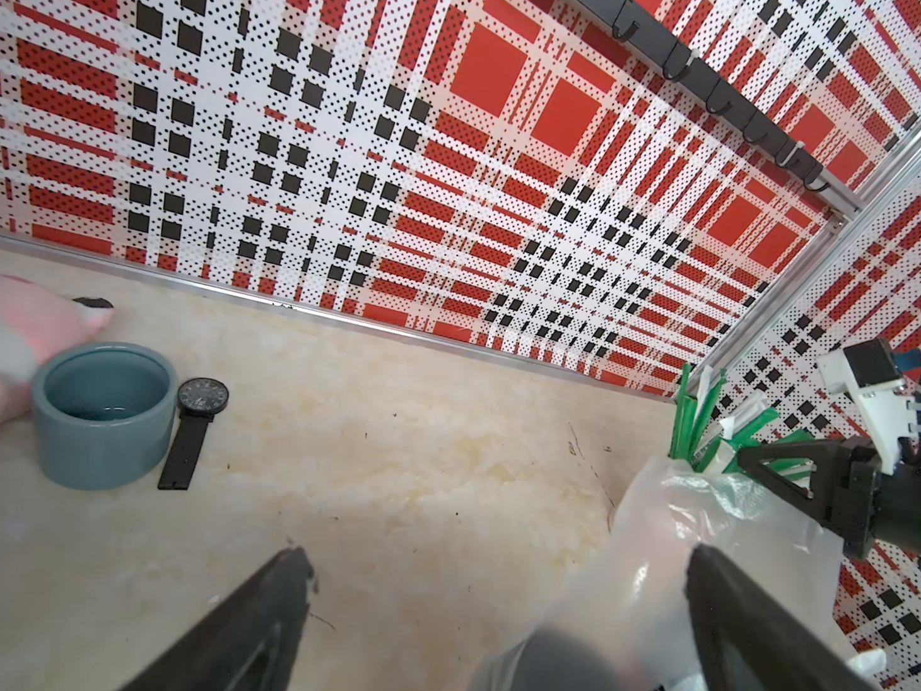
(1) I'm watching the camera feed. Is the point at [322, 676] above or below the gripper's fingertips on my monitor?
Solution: Below.
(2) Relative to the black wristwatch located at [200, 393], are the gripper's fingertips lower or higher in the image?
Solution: Lower.
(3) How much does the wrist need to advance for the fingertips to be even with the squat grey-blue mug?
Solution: Approximately 20.8 centimeters.
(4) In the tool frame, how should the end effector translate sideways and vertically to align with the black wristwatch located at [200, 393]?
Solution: 27.5 centimeters left, 14.0 centimeters down.
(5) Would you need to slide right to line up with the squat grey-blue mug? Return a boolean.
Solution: False
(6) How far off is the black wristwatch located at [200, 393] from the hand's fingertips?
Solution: Approximately 40.8 centimeters.
